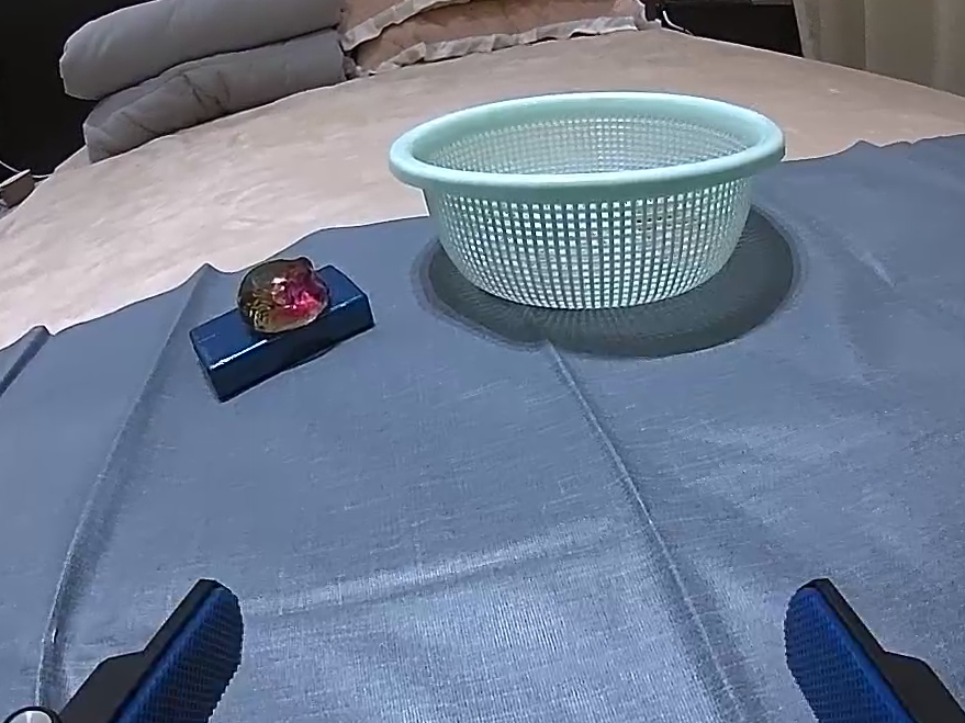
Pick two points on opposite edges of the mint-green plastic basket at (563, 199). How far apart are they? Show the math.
Physical size ≈ 15.1 cm
Edge pixels: (426, 201), (749, 201)
Size in the image = 749 − 426 = 323 px
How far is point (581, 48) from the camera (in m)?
1.164
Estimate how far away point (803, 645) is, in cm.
10.1
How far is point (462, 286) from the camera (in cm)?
36.0
